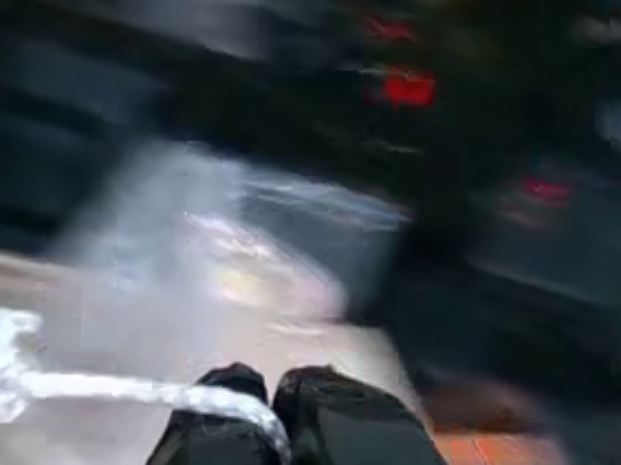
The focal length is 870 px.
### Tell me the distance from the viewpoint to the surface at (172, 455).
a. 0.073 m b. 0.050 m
a

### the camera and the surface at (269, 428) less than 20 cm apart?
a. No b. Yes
b

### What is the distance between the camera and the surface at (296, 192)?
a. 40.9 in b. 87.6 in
a

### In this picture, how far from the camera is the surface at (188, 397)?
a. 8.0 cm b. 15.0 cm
a

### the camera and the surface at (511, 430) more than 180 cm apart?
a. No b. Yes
a

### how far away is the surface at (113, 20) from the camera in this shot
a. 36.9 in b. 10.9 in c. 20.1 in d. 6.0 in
a

